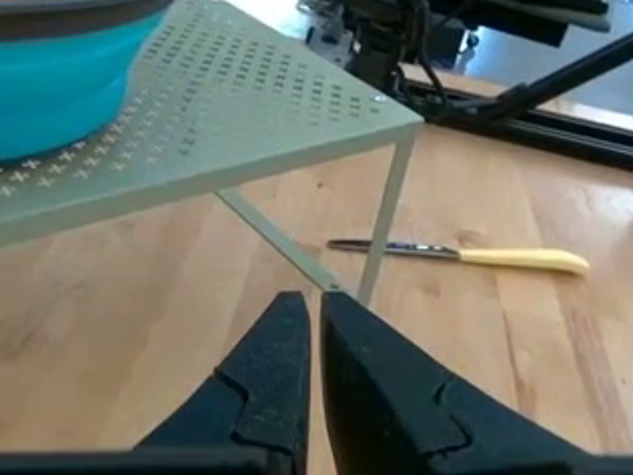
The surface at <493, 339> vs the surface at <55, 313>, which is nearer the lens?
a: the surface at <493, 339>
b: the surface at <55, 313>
b

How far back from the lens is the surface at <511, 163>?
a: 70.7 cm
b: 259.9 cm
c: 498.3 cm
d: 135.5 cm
a

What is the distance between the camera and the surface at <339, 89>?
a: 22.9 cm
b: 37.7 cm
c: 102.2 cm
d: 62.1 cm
b

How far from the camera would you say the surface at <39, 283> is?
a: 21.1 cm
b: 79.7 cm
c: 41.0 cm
c

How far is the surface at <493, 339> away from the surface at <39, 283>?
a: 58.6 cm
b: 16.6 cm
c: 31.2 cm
c

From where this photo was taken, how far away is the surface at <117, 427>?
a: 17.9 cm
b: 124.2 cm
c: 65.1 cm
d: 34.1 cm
d

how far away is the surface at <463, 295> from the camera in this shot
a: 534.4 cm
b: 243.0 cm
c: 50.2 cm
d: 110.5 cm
c

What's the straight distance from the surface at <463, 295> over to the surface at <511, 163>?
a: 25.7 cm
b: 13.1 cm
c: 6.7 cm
a

